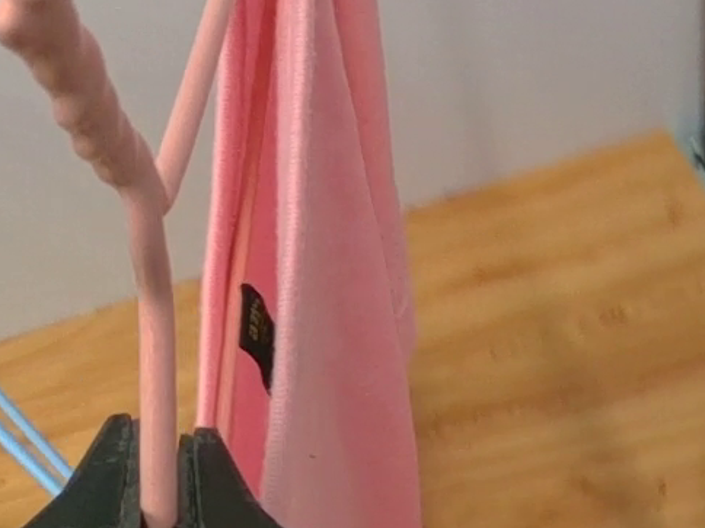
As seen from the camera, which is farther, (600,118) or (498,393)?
(600,118)

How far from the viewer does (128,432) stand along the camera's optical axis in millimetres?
131

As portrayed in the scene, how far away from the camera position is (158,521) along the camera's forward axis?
98 mm

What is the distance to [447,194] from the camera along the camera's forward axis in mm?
748

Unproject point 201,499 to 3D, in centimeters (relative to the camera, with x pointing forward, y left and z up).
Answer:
(10.4, 1.7, -2.7)

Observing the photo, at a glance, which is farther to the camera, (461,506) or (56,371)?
(56,371)

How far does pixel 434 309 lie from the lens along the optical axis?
26.67 inches

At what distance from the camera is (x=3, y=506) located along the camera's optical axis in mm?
653

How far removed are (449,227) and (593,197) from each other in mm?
100

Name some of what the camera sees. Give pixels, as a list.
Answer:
- t-shirt [325,250]
- pink hanger [146,294]
- small dark label [255,328]

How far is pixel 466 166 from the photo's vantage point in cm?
73.4

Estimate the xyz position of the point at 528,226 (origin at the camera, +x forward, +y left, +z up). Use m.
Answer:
(0.706, -0.120, 0.025)

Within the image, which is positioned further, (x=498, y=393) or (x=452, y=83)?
(x=452, y=83)

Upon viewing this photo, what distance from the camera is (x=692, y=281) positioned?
2.106 ft

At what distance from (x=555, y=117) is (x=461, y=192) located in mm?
85

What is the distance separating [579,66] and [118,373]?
15.61 inches

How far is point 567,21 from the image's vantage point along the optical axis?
660 millimetres

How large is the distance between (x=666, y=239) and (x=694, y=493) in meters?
0.19
